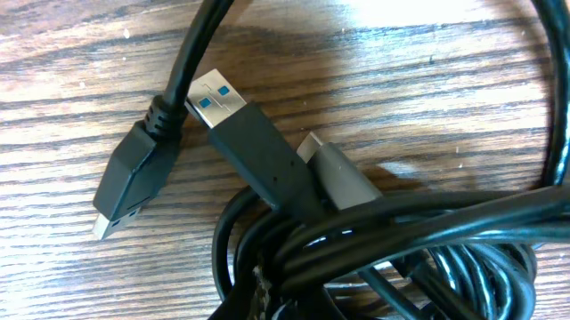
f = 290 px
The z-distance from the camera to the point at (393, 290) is 8.1 cm.
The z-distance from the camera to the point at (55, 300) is 10.9 cm.
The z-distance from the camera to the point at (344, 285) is 10.3 cm.
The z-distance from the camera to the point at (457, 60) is 7.5 cm.
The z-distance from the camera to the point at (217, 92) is 6.9 cm.
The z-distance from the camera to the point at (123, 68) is 7.6 cm.
